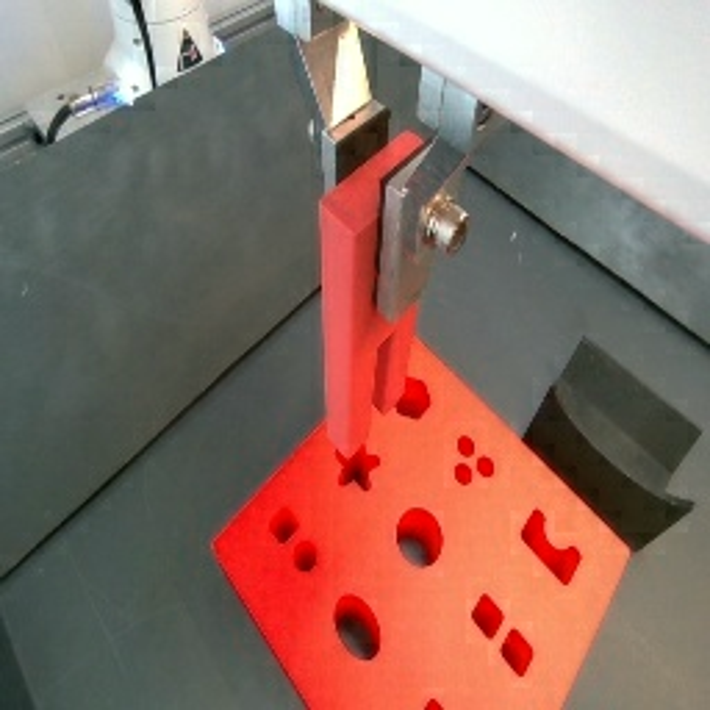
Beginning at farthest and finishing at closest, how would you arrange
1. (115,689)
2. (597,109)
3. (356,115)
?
(115,689) → (356,115) → (597,109)

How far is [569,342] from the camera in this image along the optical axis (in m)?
0.486

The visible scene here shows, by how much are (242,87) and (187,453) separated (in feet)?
0.905

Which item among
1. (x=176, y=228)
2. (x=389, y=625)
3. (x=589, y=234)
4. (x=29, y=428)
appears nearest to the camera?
(x=389, y=625)

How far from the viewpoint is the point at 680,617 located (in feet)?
1.171

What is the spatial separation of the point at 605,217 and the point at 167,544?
22.07 inches

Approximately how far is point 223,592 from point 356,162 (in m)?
0.312

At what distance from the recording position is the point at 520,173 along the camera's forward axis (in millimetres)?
585

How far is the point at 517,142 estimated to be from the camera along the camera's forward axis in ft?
1.919

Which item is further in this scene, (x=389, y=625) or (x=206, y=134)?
(x=206, y=134)

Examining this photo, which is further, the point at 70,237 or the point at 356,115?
the point at 70,237

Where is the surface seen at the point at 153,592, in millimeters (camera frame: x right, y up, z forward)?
(-159, -145, 356)

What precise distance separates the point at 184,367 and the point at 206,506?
0.341 ft

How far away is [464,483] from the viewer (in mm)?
367

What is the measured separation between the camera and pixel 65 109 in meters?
0.562

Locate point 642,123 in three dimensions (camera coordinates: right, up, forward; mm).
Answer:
(43, 26, 62)

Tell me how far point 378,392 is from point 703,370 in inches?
18.31

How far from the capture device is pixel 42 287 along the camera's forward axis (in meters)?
0.346

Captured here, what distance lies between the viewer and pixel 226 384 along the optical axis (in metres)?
0.449

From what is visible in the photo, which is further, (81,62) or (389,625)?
(81,62)

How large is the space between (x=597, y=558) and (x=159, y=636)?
13.52 inches

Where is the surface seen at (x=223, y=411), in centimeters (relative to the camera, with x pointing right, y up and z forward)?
(-12.3, -4.0, 43.4)

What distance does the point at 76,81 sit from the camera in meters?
0.612
